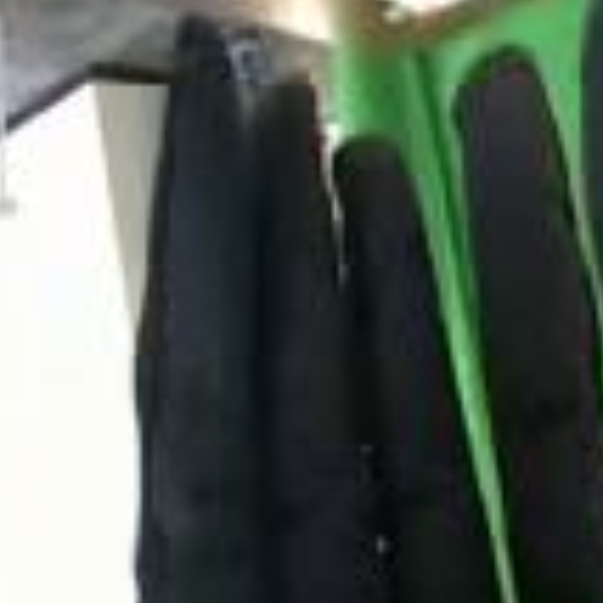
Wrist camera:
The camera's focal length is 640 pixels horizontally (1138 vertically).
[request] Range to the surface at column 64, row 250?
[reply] Maybe 2.98 m.
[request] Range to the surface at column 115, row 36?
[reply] Maybe 2.40 m.
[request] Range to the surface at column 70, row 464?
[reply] Maybe 3.07 m.
